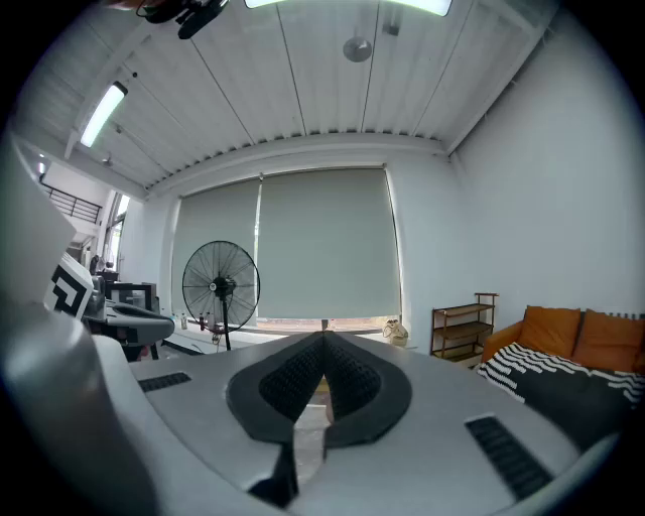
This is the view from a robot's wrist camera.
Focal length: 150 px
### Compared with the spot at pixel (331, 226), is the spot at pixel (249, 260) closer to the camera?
yes

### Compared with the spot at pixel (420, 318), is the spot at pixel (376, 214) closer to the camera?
no

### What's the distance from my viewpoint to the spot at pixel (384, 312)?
about 5.4 feet

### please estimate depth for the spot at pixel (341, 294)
about 5.6 feet

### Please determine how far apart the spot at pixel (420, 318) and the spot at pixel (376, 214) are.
about 4.4 feet

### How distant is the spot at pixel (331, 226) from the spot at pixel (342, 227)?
about 0.4 feet

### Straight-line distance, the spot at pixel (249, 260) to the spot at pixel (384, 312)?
about 5.0 feet

